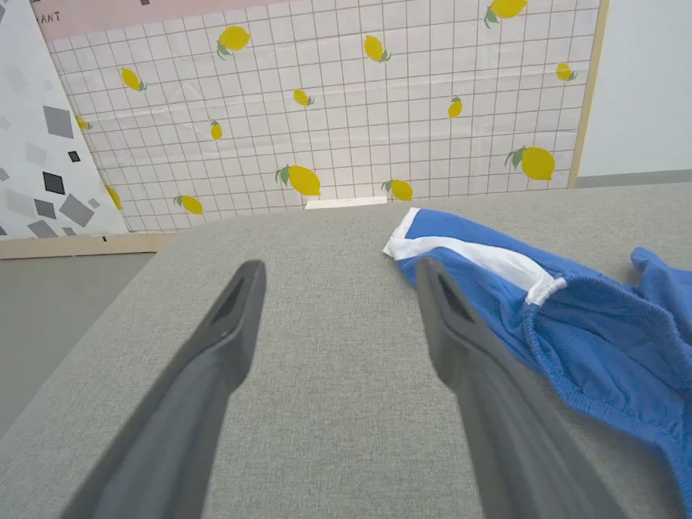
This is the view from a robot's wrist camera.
From the camera, how far is the surface at (312, 326) in inches? No need to be exact. Say it as you would aloud.
Twelve inches
Checking: how far is the surface at (688, 102) from my camera right now in inches? No need to be exact. Say it as you would aloud.
Forty inches
From where this photo was taken, how far away is the surface at (516, 110) in inches? No need to be exact. Say it as you would aloud.
Thirty-five inches
checking depth order, the surface at (9, 93) or the surface at (11, 450) nearer the camera?
The surface at (11, 450)
Q: distance between the surface at (477, 258) and the surface at (538, 61) in inches? No need to be exact. Say it as you would aloud.
Thirty inches
Tell me the distance between the camera and the surface at (477, 258). [inches] No need to be exact. Say it as you would aloud.
Eleven inches
distance from camera to the surface at (538, 61) in inches? No need to be exact. Say it as you would aloud.
Thirty-two inches
